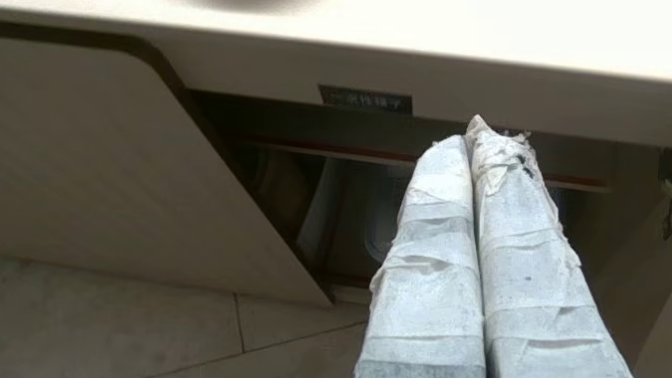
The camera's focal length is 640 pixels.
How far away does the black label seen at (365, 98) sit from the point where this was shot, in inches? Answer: 18.5
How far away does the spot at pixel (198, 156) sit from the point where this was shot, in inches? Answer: 24.0
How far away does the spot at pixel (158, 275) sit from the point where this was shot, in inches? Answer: 49.1
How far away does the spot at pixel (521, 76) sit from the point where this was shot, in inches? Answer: 15.1
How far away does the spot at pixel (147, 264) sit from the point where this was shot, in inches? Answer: 45.5
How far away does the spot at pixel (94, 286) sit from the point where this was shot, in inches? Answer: 53.7
